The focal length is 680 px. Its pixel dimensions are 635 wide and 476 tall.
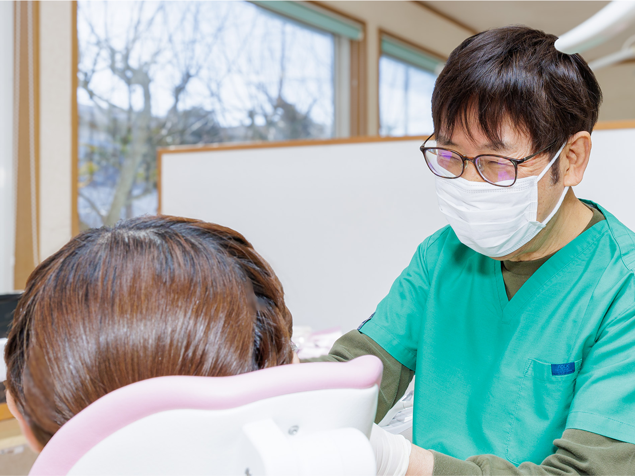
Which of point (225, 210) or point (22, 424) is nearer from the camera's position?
point (22, 424)

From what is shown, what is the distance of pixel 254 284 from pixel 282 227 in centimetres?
152

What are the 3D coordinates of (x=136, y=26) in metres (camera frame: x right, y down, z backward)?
(-0.71, -0.83, -2.69)

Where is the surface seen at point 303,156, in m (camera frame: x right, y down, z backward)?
(-0.04, -0.24, -2.01)

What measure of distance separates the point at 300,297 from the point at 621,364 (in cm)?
133

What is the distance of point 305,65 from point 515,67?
2975 millimetres

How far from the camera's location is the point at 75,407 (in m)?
0.49

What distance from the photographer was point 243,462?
410mm

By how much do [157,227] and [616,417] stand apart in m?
0.56

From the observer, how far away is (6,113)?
2.21 meters

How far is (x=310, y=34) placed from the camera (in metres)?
3.79

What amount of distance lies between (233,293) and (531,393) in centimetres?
60

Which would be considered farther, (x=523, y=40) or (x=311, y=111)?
(x=311, y=111)

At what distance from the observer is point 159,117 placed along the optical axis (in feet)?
9.24

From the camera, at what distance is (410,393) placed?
1264 millimetres

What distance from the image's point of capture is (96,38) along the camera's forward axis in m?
2.53

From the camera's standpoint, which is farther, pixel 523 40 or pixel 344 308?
pixel 344 308

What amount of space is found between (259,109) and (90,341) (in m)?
3.04

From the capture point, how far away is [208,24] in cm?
309

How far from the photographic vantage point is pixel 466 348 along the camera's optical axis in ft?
3.51

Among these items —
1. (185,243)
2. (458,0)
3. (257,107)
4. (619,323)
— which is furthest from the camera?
(458,0)

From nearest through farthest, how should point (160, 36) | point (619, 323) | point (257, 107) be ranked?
point (619, 323) → point (160, 36) → point (257, 107)

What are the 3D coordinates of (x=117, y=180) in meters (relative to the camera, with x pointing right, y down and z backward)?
(-0.76, -0.22, -2.63)
